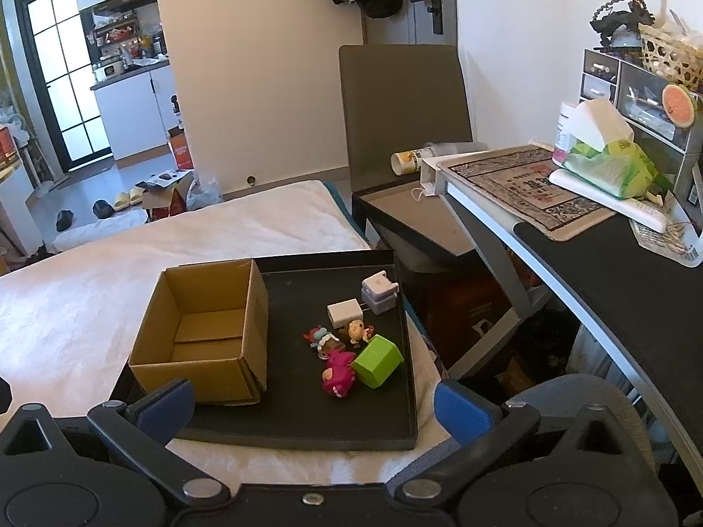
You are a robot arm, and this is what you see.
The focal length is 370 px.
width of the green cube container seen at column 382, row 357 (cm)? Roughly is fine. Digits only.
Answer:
6
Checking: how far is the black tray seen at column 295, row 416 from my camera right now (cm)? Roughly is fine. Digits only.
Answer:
43
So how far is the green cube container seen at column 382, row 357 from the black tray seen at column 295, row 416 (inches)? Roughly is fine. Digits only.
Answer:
5
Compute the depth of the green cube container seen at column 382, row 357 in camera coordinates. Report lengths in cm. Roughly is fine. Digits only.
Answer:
43
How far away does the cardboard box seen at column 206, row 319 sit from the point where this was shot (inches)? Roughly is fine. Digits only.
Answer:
22
